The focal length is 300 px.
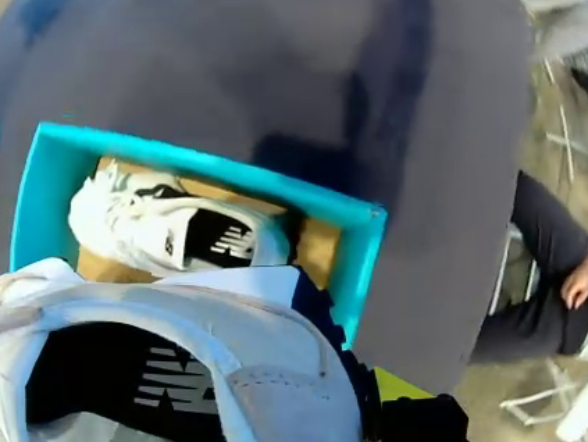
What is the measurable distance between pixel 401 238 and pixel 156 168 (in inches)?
12.51

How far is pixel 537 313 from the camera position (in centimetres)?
57.3

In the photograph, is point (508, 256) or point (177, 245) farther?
point (508, 256)

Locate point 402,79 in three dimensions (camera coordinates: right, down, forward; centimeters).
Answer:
(14.1, -20.4, 36.0)

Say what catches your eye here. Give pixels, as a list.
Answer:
- insole [135,389]

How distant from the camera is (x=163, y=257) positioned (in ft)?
0.805

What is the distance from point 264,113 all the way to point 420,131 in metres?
0.205

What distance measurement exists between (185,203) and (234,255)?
0.265 feet

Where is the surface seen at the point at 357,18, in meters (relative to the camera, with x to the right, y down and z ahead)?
(0.078, -0.312, 0.364)

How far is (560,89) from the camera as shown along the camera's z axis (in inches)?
46.38

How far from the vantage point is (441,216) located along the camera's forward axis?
35.1cm

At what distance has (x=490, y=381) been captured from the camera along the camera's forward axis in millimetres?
1088

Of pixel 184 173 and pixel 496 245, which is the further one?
pixel 496 245

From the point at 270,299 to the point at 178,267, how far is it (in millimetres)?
157

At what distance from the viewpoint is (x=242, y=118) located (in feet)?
1.173

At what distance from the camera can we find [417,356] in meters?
0.344

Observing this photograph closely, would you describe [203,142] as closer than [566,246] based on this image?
Yes

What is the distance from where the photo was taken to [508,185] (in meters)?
0.354
